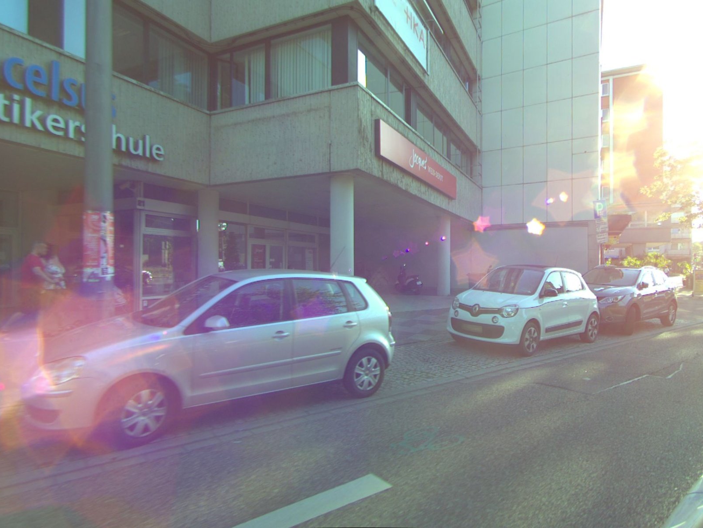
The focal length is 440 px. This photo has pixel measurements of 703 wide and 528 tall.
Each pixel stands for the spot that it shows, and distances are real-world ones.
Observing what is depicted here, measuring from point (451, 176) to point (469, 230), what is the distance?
7321mm

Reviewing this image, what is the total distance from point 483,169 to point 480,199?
5.81ft

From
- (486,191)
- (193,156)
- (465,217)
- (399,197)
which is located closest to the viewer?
(193,156)

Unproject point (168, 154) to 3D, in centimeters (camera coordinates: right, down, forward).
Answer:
(-465, -267, 1122)

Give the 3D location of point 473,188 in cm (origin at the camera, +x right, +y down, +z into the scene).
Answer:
(613, -365, 2157)

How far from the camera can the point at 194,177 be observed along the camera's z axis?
11951 mm

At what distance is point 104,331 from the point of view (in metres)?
4.07

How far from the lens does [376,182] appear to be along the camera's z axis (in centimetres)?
1239

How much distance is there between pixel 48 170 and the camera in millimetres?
10962

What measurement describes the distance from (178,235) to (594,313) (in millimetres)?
11603

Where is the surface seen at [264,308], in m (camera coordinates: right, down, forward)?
(-1.13, 0.56, 5.77)

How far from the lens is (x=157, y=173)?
11454 mm

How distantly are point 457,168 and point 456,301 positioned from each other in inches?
450

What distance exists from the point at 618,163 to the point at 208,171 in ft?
161

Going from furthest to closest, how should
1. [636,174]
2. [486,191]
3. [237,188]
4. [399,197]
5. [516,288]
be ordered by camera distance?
[636,174], [486,191], [399,197], [237,188], [516,288]

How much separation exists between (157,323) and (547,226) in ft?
69.0

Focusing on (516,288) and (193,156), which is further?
(193,156)

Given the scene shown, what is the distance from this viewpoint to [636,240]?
152ft

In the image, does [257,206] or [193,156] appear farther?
[257,206]

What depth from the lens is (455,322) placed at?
27.1 feet

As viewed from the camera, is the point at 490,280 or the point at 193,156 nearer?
the point at 490,280

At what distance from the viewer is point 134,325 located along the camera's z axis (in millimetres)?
4116

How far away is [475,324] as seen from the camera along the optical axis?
7832 millimetres
